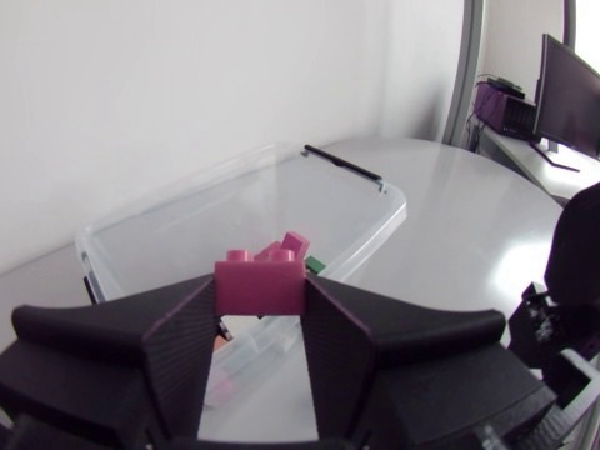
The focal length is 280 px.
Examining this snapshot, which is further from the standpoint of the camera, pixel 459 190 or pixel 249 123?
pixel 459 190

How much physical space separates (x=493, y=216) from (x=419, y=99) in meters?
0.70

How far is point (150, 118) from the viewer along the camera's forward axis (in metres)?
0.42

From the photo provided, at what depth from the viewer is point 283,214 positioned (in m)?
0.41

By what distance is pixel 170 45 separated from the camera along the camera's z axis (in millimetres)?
371

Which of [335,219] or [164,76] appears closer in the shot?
[335,219]

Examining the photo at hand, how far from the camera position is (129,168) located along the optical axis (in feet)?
1.45

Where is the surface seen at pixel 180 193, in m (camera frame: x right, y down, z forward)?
(-0.123, -0.032, 0.274)

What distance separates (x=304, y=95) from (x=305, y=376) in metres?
0.59

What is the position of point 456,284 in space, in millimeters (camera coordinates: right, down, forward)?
(263, 101, 414)

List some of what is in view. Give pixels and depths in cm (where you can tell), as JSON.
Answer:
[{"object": "magenta brick", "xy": [260, 278], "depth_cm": 9.5}, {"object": "clear container", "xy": [370, 206]}]

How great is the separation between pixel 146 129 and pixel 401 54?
2.808 ft

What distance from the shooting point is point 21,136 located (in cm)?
26.6

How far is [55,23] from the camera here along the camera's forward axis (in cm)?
21.3

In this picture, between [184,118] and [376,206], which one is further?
[184,118]

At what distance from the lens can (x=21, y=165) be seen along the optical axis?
0.29 metres

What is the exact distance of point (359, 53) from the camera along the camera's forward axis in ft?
2.23

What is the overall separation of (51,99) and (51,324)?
46.3cm
